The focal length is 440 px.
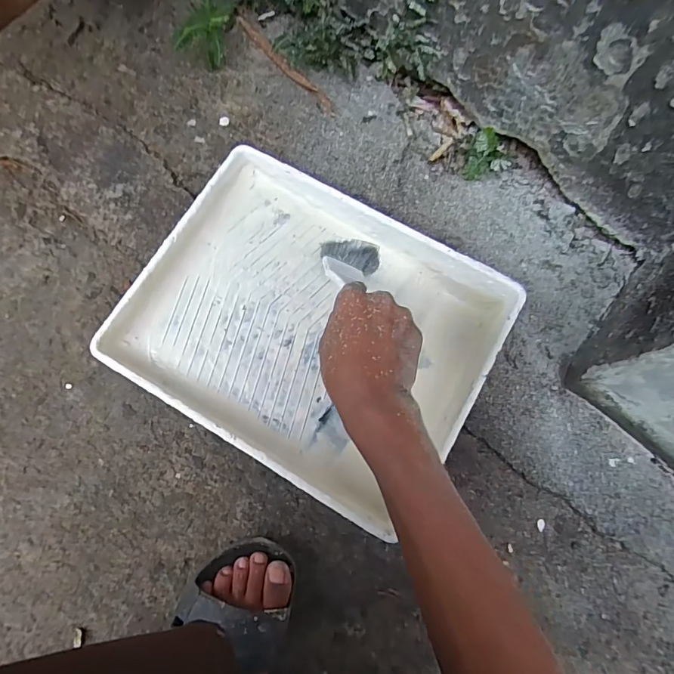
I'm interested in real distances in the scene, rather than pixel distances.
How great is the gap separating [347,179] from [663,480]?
0.505m

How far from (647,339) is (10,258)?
64.9 centimetres

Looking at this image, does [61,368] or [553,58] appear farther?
[61,368]

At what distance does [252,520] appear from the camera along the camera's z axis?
1.524 feet

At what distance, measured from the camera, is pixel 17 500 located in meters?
0.445

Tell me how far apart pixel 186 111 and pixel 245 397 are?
35.3 centimetres

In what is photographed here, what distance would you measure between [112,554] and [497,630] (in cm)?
38.0

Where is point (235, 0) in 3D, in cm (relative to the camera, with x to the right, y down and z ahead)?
(-12.7, -41.9, 54.3)

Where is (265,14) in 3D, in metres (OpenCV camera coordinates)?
(-0.090, -0.405, 0.548)

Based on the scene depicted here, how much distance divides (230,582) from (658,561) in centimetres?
47.4

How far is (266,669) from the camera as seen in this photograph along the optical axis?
399 mm

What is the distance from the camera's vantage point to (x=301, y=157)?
0.532m

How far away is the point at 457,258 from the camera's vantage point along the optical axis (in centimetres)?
44.4

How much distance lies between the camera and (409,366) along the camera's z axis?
32.6 centimetres

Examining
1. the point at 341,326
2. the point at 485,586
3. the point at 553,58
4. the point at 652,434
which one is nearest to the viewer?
the point at 485,586

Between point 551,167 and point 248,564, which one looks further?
point 551,167

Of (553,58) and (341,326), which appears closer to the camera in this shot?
(341,326)

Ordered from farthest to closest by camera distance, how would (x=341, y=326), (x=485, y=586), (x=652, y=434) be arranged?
1. (x=652, y=434)
2. (x=341, y=326)
3. (x=485, y=586)

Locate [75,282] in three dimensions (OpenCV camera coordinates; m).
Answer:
(-0.291, -0.061, 0.485)

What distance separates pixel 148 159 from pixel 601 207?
52.2 cm

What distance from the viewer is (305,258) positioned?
19.21 inches

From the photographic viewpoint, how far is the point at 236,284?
0.477 m

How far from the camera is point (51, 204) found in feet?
1.626
